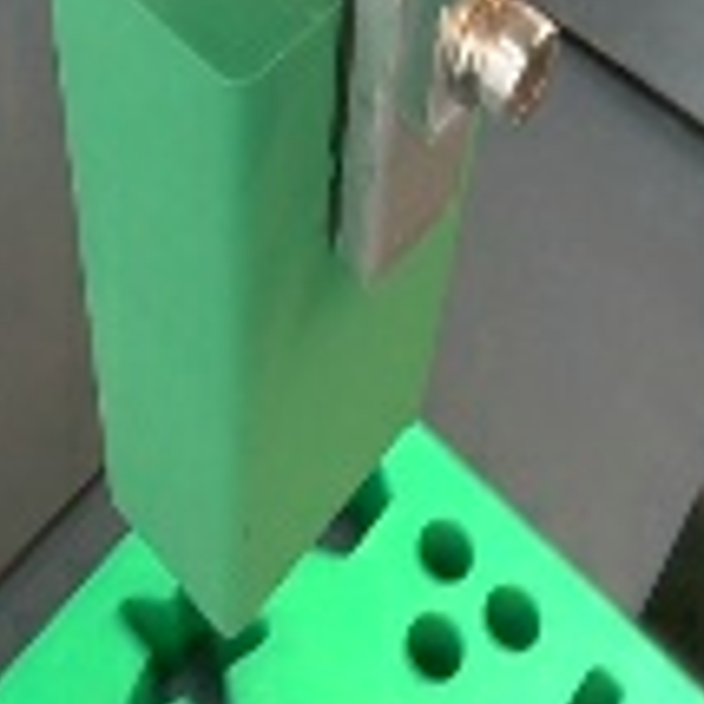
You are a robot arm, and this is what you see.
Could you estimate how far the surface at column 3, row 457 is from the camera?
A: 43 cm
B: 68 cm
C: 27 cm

A

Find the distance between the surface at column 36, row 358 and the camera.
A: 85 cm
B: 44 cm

B

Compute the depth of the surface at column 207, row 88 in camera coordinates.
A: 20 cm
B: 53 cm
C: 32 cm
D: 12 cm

D

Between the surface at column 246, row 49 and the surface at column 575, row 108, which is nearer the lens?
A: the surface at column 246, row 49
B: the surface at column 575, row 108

A

